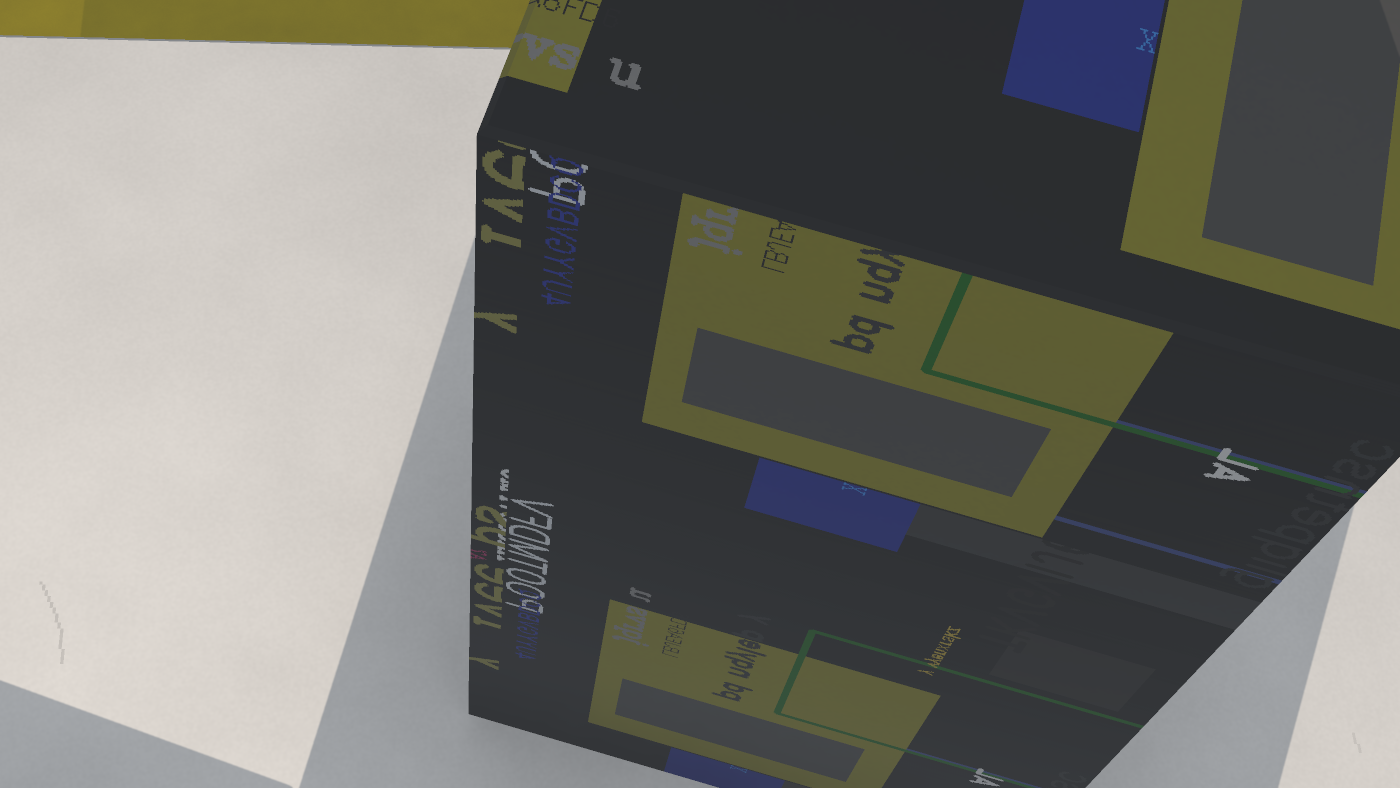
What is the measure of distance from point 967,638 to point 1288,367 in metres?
0.079

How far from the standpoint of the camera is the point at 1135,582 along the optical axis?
22.6 cm

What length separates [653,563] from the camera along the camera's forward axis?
0.843 ft

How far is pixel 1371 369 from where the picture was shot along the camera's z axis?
181 mm

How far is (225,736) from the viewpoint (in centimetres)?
32.4

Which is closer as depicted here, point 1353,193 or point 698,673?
point 1353,193

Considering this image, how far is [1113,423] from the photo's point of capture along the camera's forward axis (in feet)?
0.650

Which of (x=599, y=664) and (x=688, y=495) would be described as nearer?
(x=688, y=495)

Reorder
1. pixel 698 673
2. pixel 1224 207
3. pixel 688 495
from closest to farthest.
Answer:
1. pixel 1224 207
2. pixel 688 495
3. pixel 698 673

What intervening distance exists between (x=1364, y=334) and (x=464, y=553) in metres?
0.192

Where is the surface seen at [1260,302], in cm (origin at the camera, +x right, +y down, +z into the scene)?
(5.1, -0.8, 18.4)

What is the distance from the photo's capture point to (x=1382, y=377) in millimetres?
181

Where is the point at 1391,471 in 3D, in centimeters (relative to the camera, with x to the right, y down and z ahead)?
(12.8, 1.4, 37.0)

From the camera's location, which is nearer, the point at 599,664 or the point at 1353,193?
the point at 1353,193

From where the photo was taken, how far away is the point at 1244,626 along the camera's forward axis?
35.2cm

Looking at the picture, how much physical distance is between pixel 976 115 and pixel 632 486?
0.071m

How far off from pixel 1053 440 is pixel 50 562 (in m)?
0.196

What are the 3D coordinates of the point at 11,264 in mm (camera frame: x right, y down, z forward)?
(-124, -23, 359)

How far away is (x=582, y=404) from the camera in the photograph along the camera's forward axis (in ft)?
0.736

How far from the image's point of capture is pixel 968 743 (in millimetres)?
282

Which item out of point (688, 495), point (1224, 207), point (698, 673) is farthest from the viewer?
point (698, 673)

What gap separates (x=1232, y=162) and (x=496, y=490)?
0.103 meters

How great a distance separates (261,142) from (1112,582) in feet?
0.687
